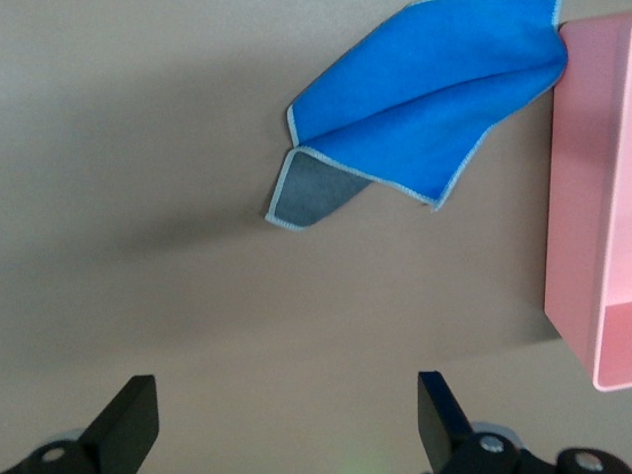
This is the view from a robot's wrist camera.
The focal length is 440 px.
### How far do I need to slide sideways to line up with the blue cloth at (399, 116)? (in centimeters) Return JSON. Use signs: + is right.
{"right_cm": 8.1}

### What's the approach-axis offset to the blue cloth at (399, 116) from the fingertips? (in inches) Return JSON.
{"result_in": 8.8}

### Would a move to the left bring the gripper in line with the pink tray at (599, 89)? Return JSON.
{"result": false}

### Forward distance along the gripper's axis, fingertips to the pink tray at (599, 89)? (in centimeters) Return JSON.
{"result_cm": 17.0}

